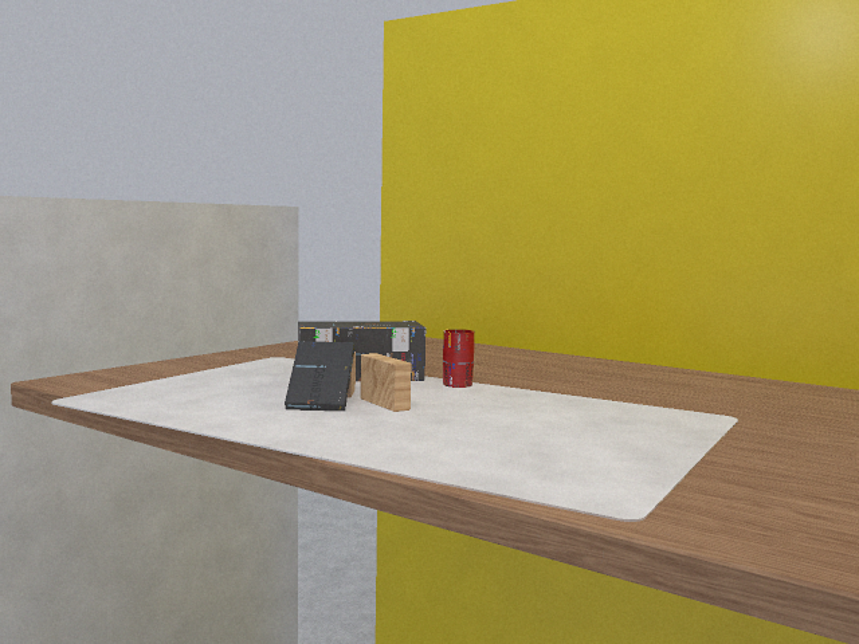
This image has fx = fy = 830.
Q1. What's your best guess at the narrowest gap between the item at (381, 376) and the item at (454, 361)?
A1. 10 cm.

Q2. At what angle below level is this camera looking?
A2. 7°.

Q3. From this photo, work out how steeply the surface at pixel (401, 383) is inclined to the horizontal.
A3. 90°.

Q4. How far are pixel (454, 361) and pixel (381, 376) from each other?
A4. 13 cm.

